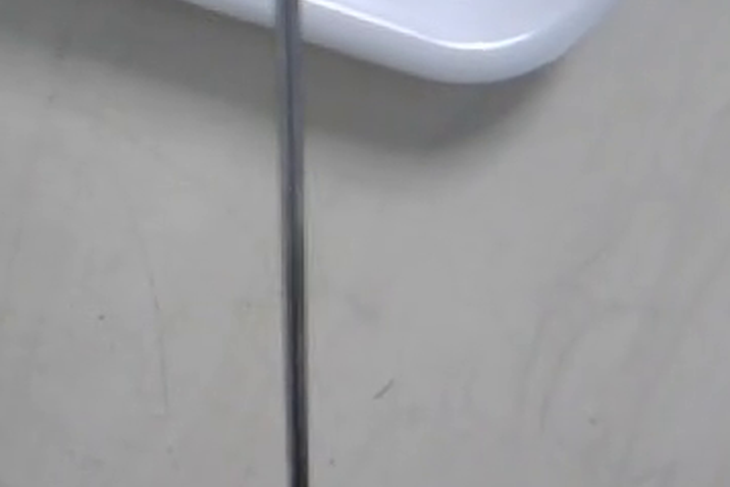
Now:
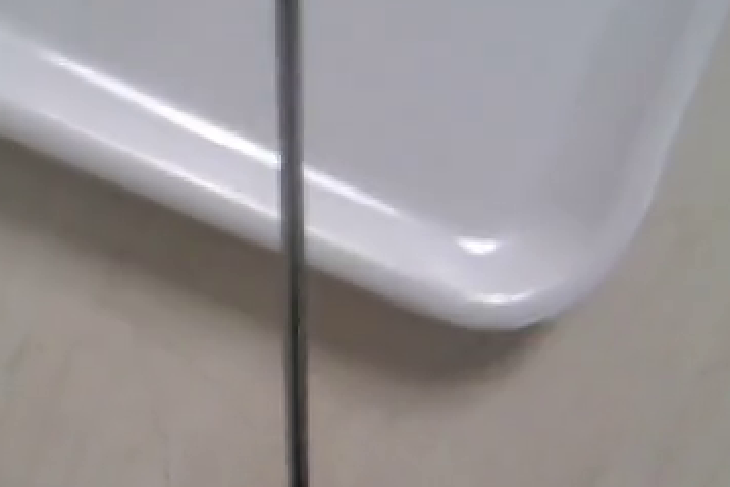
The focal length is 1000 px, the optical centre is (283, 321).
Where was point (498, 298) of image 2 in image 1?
[494, 43]
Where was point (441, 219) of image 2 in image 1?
out of view
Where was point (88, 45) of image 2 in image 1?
out of view
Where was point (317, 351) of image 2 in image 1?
[298, 129]
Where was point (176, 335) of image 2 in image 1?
[139, 126]
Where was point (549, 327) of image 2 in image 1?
[555, 68]
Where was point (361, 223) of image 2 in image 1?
out of view
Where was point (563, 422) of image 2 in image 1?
[577, 182]
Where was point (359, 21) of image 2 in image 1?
out of view
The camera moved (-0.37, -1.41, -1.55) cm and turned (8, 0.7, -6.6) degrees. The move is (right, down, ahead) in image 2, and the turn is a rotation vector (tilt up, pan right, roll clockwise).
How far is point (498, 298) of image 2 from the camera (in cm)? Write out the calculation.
Same point in image 1: (494, 43)
Lens distortion: small
With the camera's turn undone = (494, 43) rotated by (-8, -0.7, 6.6) degrees = (498, 213)
Disparity in y = 213 - 298 = -85 px
Pixels from centre = 213 - 321 = -108 px
Depth = (focal length * move down - pixels from centre * move ahead) / disparity = (1000 * (-1.41) - (-108) * (-1.55)) / (-85) = (-1410 - 167.4) / (-85) = -1577.4 / (-85) = 18.6 cm
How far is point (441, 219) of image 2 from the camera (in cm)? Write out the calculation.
Same point in image 1: out of view, so can't triangulate
Depth: about 19.3 cm
